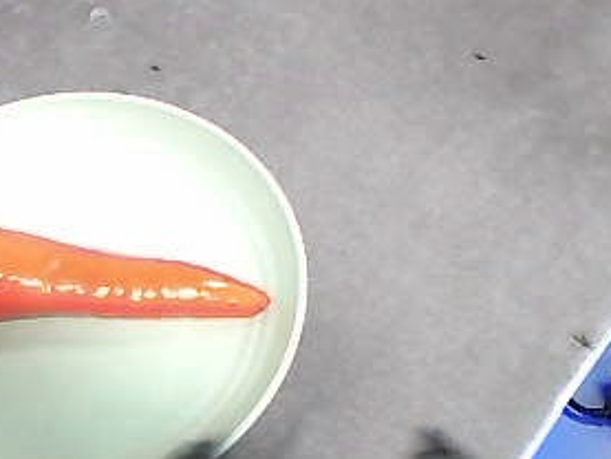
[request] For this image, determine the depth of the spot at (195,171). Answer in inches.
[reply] 18.1
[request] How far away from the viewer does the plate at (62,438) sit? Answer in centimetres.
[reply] 40.6
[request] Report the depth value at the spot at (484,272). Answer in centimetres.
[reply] 45.0
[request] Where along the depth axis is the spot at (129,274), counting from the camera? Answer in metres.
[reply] 0.419
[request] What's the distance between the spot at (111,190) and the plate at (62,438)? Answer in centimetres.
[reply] 11.5
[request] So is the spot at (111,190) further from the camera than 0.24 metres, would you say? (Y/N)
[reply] Y
